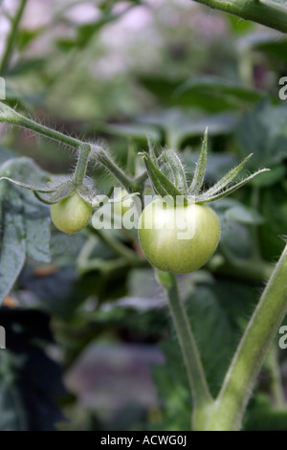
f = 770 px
Give me the range from the camera to the plant stalk @ (187, 348). -> around 278 millimeters
Point (33, 213) or the green tomato @ (178, 236), farther from camera? -> point (33, 213)
From the camera, how far is the tomato calyx @ (197, 180)? -> around 232 millimeters
Can you tell me whether point (3, 347) or point (276, 289) is closer to the camera? -> point (276, 289)
Range to point (260, 207)? -> around 415 millimeters
